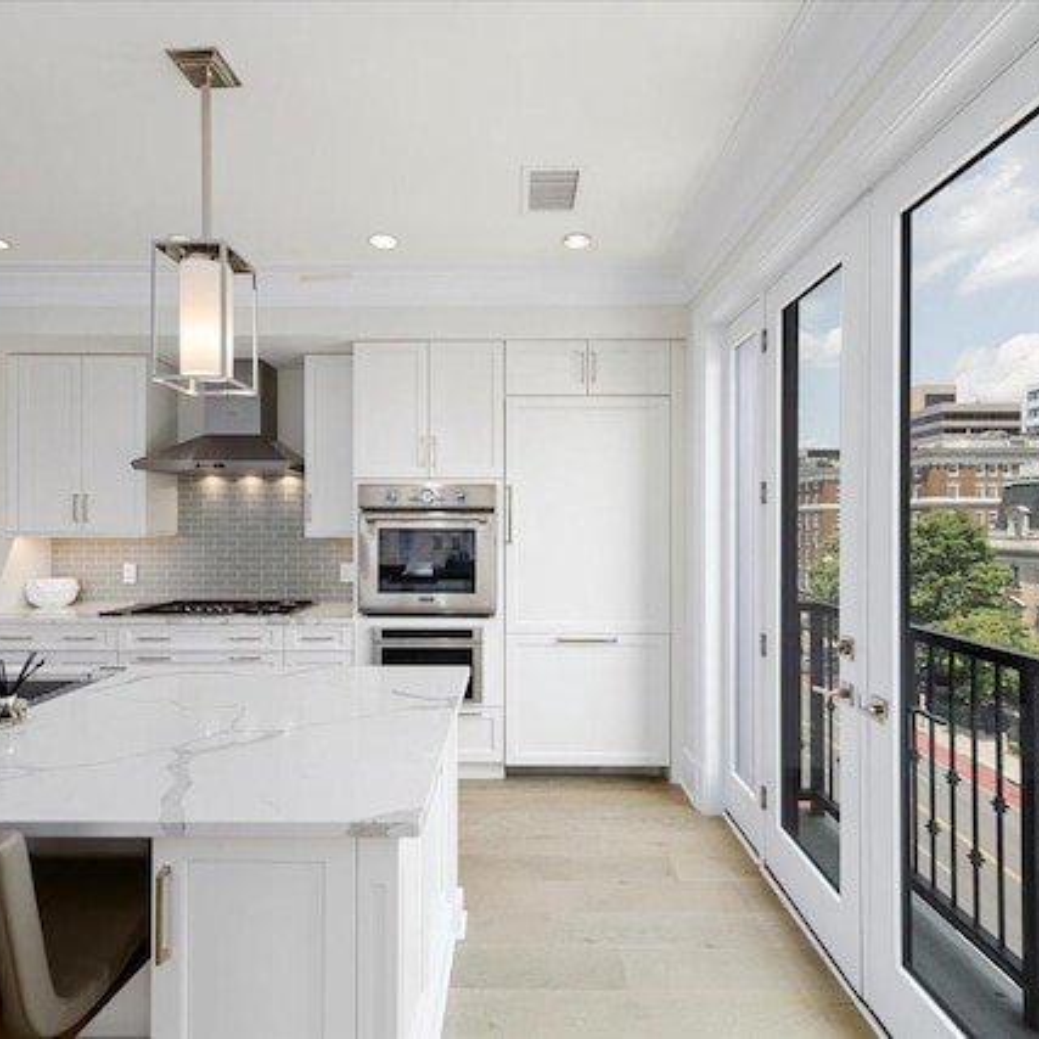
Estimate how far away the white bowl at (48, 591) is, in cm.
433.0
